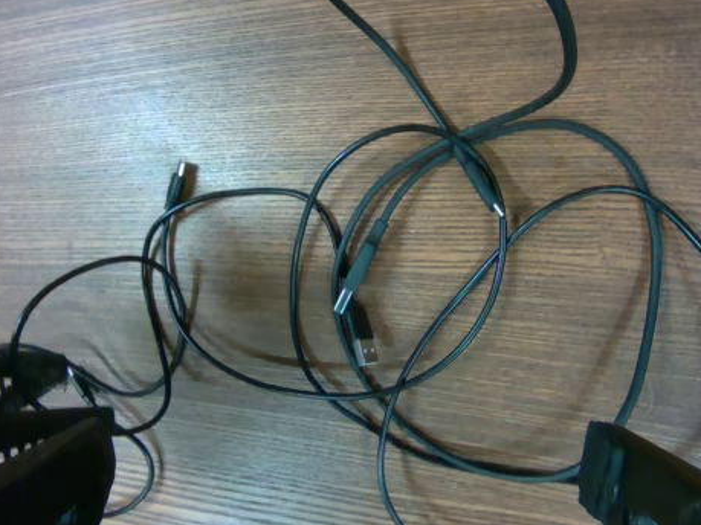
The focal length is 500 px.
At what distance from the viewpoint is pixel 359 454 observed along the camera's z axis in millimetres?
262

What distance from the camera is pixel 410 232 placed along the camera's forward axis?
245 millimetres

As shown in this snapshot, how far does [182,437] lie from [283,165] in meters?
0.169

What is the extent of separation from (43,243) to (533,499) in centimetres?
31.6

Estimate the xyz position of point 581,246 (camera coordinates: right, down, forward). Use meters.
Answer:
(0.105, -0.007, 0.224)

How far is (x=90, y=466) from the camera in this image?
0.087m

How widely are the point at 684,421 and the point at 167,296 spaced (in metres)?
0.268

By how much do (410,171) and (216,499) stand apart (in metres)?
0.218

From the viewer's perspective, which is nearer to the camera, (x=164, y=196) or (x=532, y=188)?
(x=532, y=188)

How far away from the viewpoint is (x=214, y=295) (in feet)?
0.910

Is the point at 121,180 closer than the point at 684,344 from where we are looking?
No

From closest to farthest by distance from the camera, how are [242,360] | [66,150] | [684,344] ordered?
[684,344] < [242,360] < [66,150]

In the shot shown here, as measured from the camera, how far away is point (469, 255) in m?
0.238

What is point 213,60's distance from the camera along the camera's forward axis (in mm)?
268

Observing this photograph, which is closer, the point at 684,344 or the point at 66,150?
the point at 684,344

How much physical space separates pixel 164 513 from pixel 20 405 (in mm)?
114

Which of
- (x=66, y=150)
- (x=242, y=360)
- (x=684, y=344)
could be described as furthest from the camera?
(x=66, y=150)

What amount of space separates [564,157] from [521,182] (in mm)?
21

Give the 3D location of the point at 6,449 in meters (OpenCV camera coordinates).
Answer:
(-0.129, 0.070, 0.185)

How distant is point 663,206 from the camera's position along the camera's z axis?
8.32 inches

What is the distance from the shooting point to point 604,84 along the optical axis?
21.7cm

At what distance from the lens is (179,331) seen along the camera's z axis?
28.5 cm

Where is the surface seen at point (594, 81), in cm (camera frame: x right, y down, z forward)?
(10.8, -8.0, 21.8)
